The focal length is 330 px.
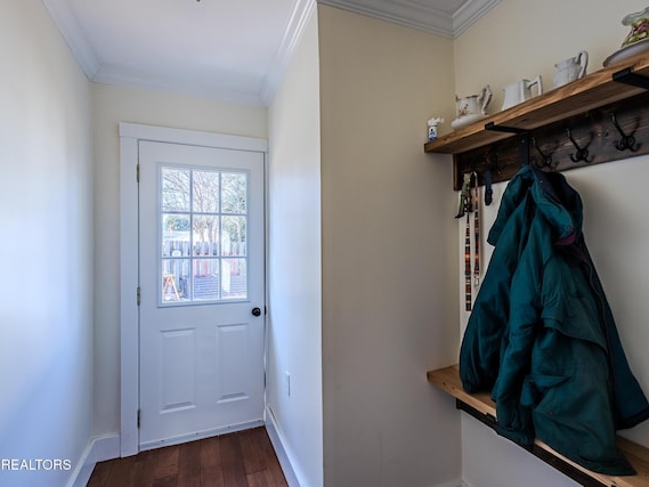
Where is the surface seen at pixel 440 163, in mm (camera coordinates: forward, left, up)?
(1587, -567, 388)

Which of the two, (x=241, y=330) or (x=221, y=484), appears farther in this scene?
(x=241, y=330)

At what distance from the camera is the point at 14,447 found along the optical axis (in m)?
1.16

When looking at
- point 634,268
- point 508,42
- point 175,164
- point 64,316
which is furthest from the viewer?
point 175,164

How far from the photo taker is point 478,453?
5.01 feet

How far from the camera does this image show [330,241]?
1391 millimetres

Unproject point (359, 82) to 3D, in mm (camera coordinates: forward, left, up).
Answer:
(1442, -157, 705)

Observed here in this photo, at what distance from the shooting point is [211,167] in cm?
232

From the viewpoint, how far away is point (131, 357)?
2128mm

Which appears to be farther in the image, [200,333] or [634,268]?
[200,333]

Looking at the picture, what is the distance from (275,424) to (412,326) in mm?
1292

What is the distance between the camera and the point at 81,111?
192 centimetres

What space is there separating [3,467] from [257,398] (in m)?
1.48

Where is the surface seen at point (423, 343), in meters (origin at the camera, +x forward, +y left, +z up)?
(1.54, -0.47, -0.47)

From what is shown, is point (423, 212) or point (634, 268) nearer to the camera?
point (634, 268)

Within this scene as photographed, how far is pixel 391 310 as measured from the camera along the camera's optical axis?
1.48 meters

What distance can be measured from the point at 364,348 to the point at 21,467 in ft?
4.30

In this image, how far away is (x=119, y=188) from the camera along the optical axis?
2.14 m

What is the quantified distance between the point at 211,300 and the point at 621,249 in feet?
7.18

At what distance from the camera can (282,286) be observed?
2.03 metres

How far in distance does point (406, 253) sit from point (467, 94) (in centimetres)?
83

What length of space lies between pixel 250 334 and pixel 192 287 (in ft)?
1.73

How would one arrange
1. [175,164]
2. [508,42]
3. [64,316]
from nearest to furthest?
[508,42]
[64,316]
[175,164]
